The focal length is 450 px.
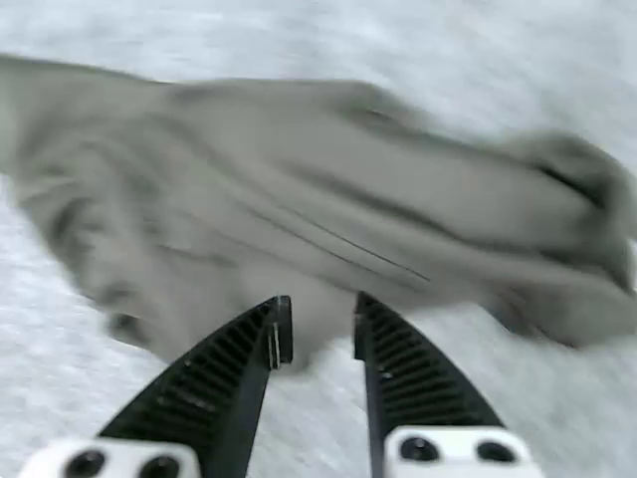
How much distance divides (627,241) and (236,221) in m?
0.169

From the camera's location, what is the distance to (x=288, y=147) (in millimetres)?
186

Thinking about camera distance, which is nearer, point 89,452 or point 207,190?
point 89,452

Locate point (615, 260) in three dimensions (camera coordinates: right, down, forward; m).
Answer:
(0.135, 0.012, 0.198)

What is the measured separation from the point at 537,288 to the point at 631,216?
0.048 meters

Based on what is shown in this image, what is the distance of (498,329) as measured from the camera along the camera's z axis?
0.210 metres

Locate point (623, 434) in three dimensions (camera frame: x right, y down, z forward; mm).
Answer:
(164, 104, 232)

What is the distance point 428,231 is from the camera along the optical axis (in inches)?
7.64

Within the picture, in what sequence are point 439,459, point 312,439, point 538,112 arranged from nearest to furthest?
1. point 439,459
2. point 538,112
3. point 312,439

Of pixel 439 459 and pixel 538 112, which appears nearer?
pixel 439 459

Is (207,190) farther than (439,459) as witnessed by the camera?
Yes

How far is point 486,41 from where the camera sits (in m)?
0.178

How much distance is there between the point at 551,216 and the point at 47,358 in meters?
0.237

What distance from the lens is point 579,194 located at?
192 millimetres

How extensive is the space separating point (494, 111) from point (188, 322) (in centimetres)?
16.1

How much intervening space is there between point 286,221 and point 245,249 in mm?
23

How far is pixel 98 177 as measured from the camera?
191 millimetres

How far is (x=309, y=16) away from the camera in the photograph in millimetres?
178

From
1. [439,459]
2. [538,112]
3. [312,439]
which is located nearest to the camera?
[439,459]

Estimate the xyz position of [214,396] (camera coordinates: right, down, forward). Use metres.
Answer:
(-0.019, 0.033, 0.091)

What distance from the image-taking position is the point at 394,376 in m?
0.095

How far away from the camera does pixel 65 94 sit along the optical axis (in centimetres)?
18.3
